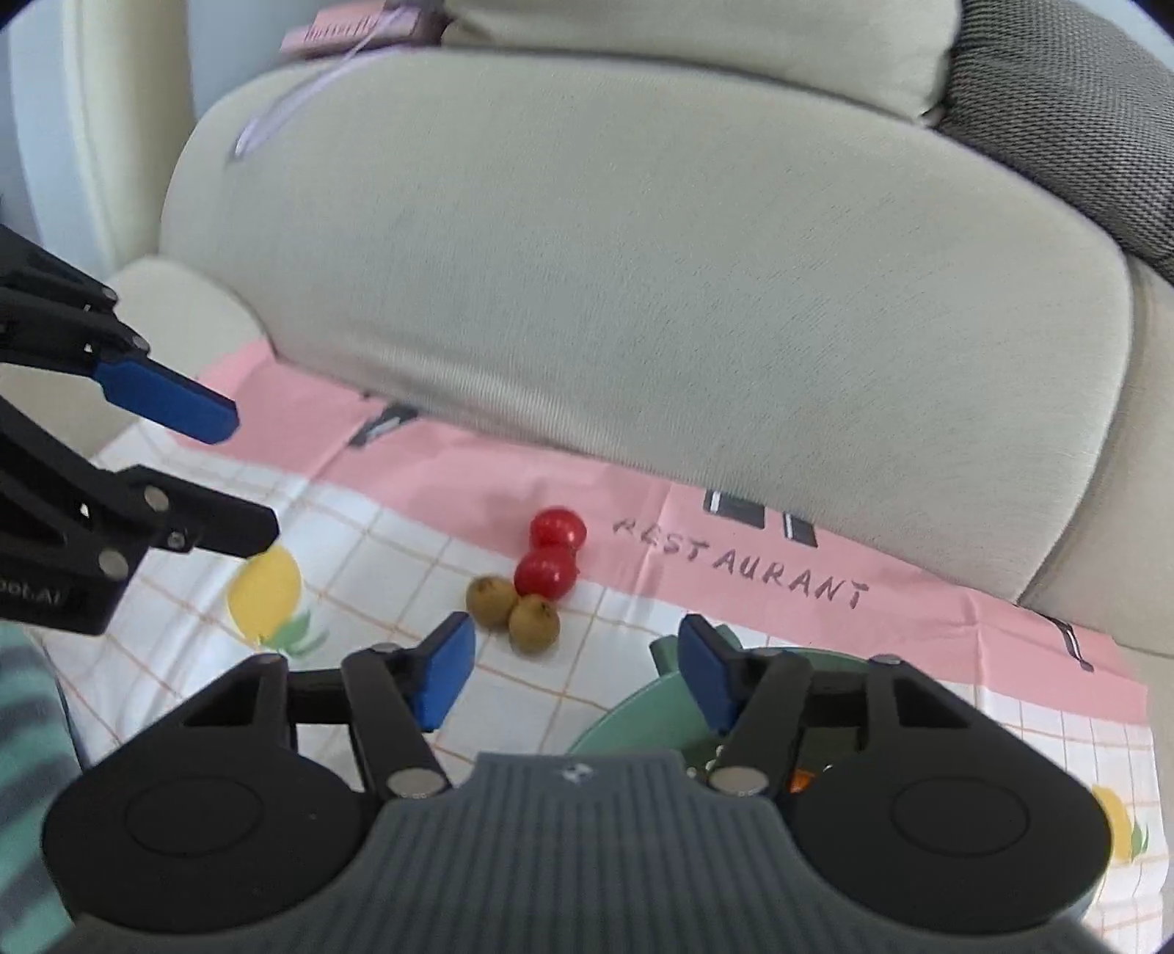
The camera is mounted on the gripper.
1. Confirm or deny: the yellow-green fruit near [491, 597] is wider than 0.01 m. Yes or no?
yes
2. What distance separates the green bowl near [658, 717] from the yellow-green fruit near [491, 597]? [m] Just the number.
0.112
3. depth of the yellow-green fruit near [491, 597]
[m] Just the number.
0.275
